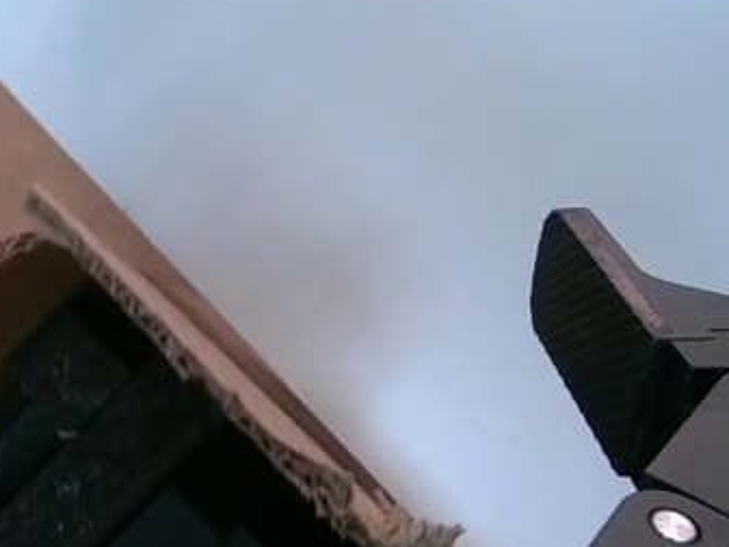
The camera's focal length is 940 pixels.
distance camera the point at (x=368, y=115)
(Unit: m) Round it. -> about 0.50 m
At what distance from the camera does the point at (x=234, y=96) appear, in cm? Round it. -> about 49 cm
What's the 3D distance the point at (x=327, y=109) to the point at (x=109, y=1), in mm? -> about 132 mm
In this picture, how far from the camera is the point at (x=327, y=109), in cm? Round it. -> about 50 cm
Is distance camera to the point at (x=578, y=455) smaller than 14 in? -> nope
